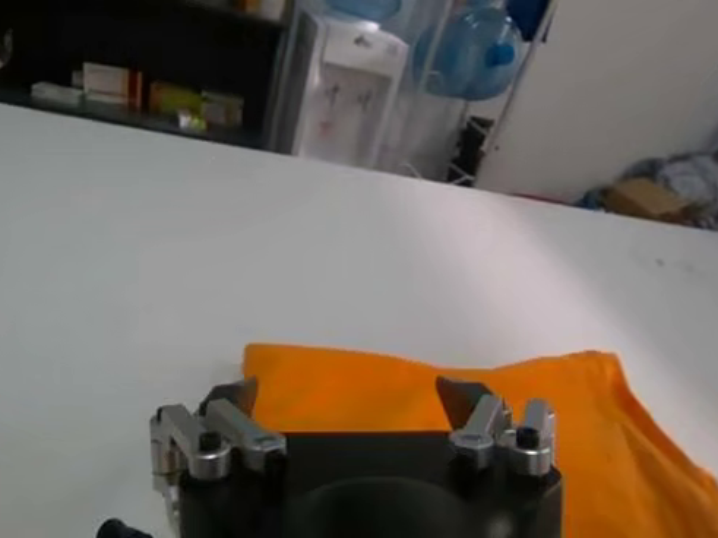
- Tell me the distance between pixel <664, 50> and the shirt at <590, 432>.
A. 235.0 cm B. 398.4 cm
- A.
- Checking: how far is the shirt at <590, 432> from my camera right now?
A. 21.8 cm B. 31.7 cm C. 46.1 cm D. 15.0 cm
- B.
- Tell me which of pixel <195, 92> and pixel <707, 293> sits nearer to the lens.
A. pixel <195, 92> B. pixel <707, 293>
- B.
